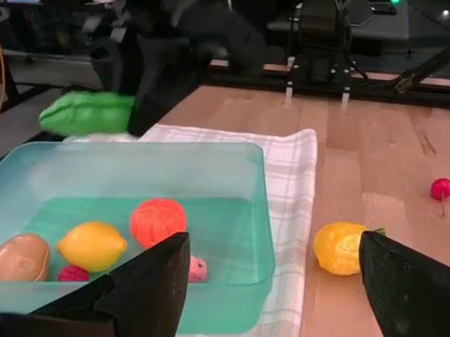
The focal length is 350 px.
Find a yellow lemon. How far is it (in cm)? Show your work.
Location: (93, 245)
Edge pixels: (75, 264), (113, 227)
Size in the image = sqrt((113 - 75)^2 + (264 - 227)^2) = 53 px
Physical size ≈ 4.2 cm
Distance from the camera = focal length * physical size / size in the image = 350 * 4.2 / 53 = 27.7 cm
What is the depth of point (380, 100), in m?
0.641
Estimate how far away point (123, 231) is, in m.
0.348
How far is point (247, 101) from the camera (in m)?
0.633
